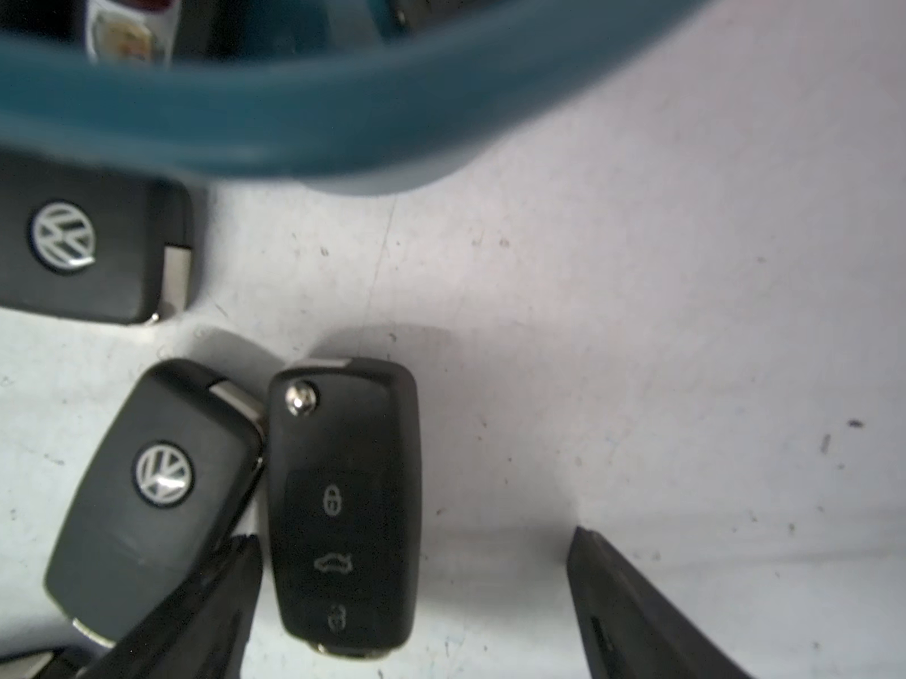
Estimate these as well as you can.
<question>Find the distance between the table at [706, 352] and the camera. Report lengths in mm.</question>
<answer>93 millimeters</answer>
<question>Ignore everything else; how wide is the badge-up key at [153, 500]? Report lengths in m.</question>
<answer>0.033 meters</answer>
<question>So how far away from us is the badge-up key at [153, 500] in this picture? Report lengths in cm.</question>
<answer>8.3 centimeters</answer>
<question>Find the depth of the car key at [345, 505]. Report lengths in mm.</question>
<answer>79 millimeters</answer>
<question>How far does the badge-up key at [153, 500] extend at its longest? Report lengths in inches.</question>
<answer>2.5 inches</answer>
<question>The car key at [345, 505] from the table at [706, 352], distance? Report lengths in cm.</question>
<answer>9.1 centimeters</answer>
